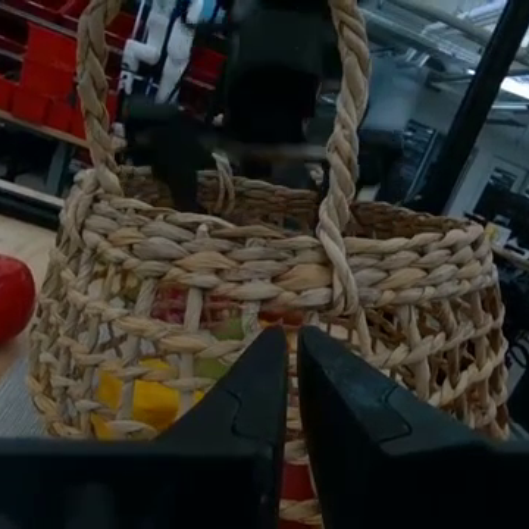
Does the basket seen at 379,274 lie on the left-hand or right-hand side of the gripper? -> right
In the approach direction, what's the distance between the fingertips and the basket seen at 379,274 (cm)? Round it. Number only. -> 6
